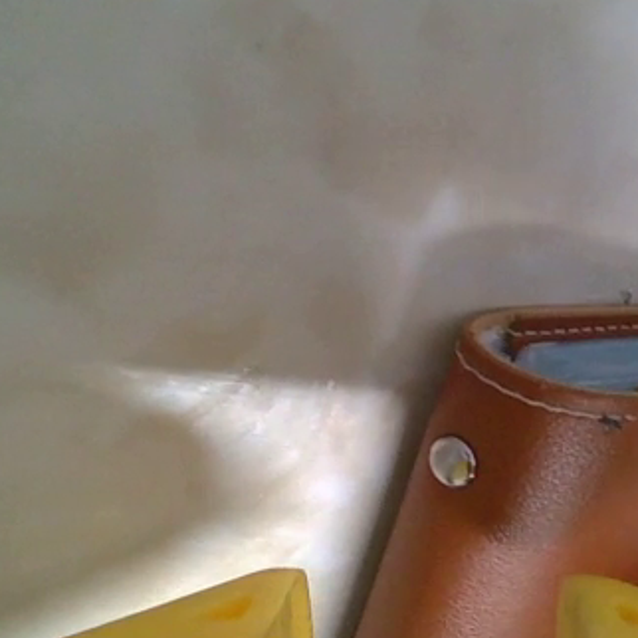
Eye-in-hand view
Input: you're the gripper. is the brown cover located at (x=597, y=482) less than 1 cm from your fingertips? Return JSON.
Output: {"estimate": false}
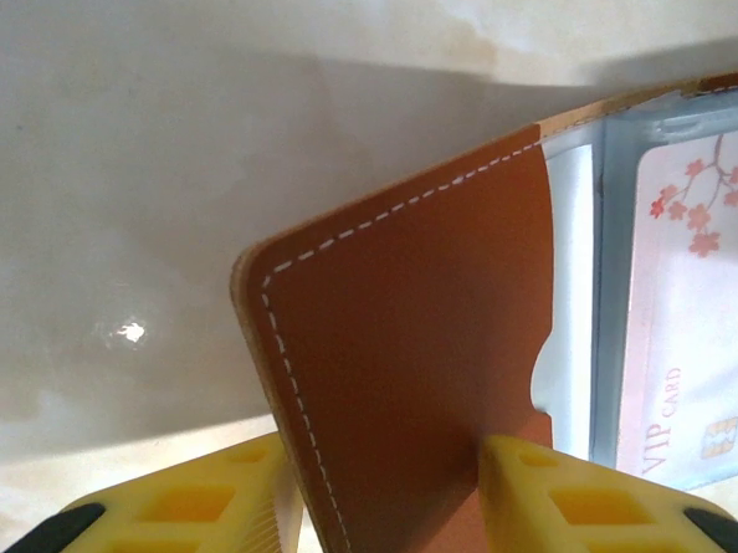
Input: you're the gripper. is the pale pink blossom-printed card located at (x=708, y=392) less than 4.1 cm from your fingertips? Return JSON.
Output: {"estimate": false}
